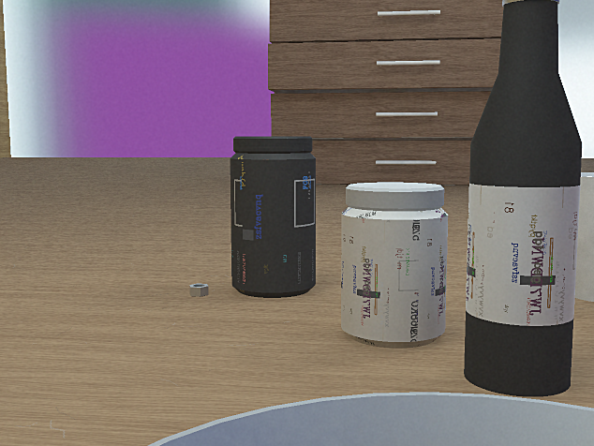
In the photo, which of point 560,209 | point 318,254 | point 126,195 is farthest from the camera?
point 126,195

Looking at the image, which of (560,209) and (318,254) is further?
(318,254)

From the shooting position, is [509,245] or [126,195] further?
[126,195]

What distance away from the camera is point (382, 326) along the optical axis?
1.500 feet

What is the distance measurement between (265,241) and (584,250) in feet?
0.900

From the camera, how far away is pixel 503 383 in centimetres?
37.9

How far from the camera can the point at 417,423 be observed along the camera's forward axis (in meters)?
0.254

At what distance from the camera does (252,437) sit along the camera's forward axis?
0.237m

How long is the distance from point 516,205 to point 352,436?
17.4 cm

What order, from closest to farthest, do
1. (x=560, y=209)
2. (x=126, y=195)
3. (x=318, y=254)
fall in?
(x=560, y=209), (x=318, y=254), (x=126, y=195)

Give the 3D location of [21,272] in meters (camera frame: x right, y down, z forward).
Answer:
(-0.294, 0.052, 0.729)

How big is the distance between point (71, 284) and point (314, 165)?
265 mm

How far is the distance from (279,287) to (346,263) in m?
0.140

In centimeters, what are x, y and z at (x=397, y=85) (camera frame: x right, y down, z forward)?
(27.7, -37.7, 188.4)

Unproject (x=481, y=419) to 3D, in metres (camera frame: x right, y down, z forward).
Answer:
(0.068, 0.072, 0.253)

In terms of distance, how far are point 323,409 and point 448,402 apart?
0.047 meters

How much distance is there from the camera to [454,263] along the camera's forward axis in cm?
77.3

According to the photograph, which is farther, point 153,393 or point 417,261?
point 417,261

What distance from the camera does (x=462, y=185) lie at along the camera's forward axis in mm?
2011

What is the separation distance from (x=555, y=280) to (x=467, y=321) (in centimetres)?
5.8

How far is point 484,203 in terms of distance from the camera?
37.7 centimetres

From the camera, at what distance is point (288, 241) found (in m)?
0.599

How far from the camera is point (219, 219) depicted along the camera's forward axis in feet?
3.914
